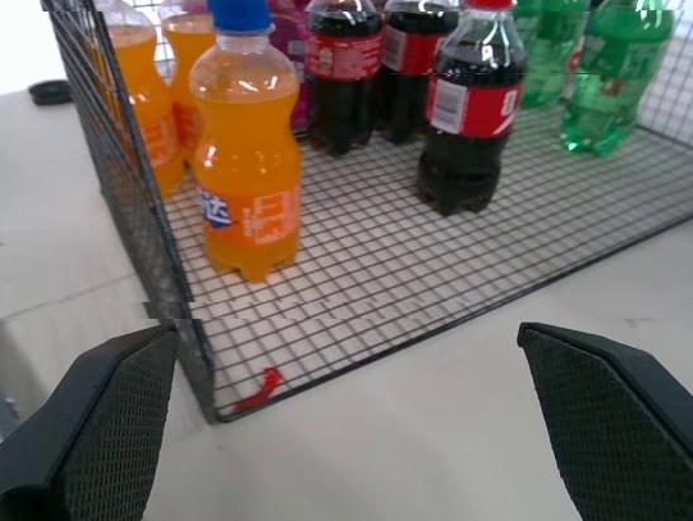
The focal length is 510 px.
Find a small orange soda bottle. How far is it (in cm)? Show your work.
Position in the image: (247, 133)
Edges: (200, 137), (292, 134)
Size in pixels = sqrt((292 - 200)**2 + (137 - 134)**2) = 92 px
Actual size ~ 5.1 cm
Distance = focal length * actual size / size in pixels = 510 * 5.1 / 92 = 28.3 cm
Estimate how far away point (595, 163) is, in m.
0.443
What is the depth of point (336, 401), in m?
0.248
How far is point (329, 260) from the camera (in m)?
0.337
